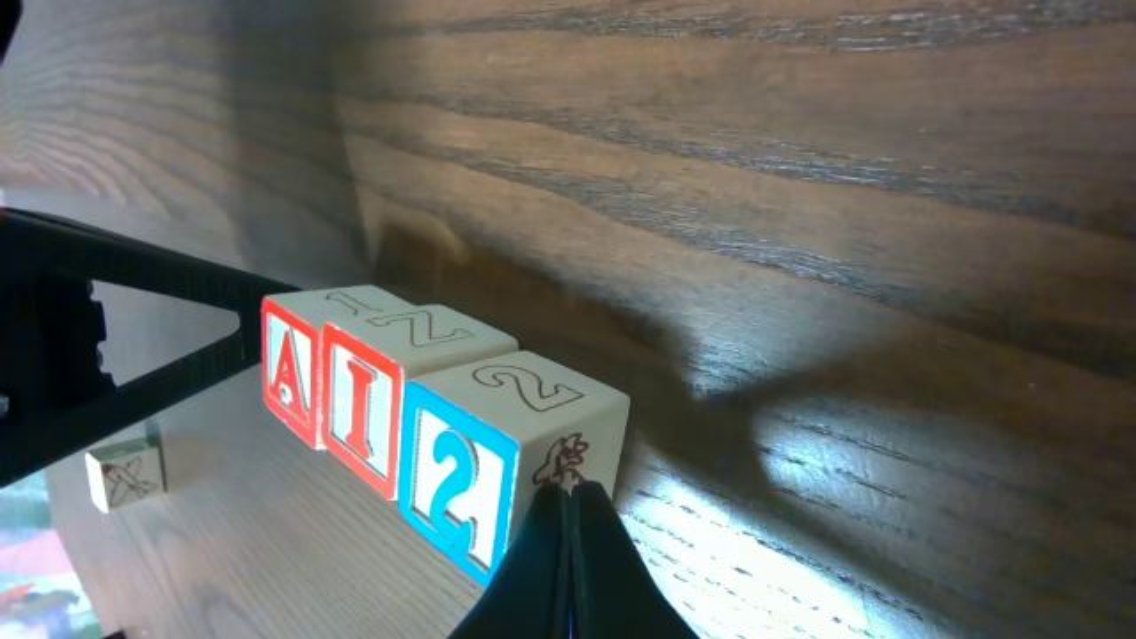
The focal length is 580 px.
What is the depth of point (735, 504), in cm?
9.7
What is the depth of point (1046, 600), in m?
0.07
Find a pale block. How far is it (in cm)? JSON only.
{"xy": [384, 348], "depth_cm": 11.0}
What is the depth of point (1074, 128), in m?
0.06
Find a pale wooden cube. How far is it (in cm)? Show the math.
Location: (125, 464)
Opposite edges: (119, 445), (132, 504)
Span in the image = √((132 − 119)² + (504 − 445)²) = 60 px
Real span ≈ 3.5 cm
Distance from the camera = focal length × real span ÷ span in the image = 580 × 3.5 ÷ 60 = 33.8 cm
